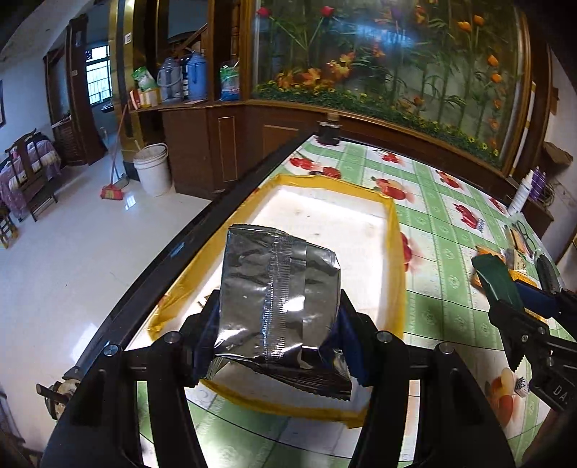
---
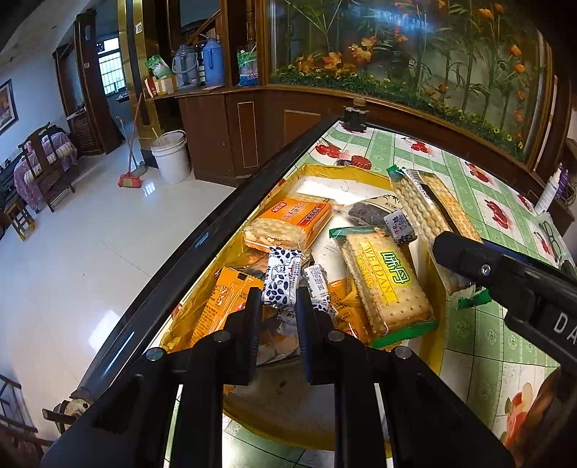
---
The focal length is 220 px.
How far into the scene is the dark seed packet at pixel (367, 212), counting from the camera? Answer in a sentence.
Measured from the camera, the dark seed packet at pixel (367, 212) is 0.229 metres away.
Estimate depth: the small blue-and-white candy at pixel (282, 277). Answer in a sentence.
Seen from the camera, the small blue-and-white candy at pixel (282, 277) lies at a depth of 0.120 metres.
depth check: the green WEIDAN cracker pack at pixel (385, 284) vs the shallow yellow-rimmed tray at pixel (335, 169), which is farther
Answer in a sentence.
Of the green WEIDAN cracker pack at pixel (385, 284) and the shallow yellow-rimmed tray at pixel (335, 169), the one with the larger depth is the shallow yellow-rimmed tray.
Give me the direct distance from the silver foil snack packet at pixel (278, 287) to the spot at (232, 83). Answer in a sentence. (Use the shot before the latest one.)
The real-world distance between the silver foil snack packet at pixel (278, 287) and the spot at (232, 83) is approximately 1.482 metres.
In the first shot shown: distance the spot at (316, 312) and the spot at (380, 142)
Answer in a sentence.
The 3D distance between the spot at (316, 312) and the spot at (380, 142) comes to 1.290 metres.
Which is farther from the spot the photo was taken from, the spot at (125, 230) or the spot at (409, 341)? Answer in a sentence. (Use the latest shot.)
Between the spot at (125, 230) and the spot at (409, 341), the greater distance from the camera belongs to the spot at (125, 230).
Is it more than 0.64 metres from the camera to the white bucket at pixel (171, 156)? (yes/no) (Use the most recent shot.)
Yes
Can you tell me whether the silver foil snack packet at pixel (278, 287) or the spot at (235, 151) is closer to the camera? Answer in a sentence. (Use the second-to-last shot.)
Out of the silver foil snack packet at pixel (278, 287) and the spot at (235, 151), closest to the camera is the silver foil snack packet at pixel (278, 287).
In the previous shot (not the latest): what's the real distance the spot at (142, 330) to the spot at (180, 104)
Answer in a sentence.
The real-world distance between the spot at (142, 330) and the spot at (180, 104) is approximately 1.523 metres.
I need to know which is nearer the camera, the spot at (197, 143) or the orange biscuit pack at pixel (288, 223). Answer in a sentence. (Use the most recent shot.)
From the camera's viewpoint, the closer of the spot at (197, 143) and the orange biscuit pack at pixel (288, 223) is the orange biscuit pack at pixel (288, 223).
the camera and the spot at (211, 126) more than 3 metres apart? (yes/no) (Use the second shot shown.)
No
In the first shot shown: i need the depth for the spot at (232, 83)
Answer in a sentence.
Looking through the camera, the spot at (232, 83) is about 1.158 metres away.
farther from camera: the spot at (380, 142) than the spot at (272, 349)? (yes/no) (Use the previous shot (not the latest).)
Yes
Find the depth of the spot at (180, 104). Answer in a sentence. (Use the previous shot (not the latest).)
The estimated depth of the spot at (180, 104) from the camera is 1.209 metres.
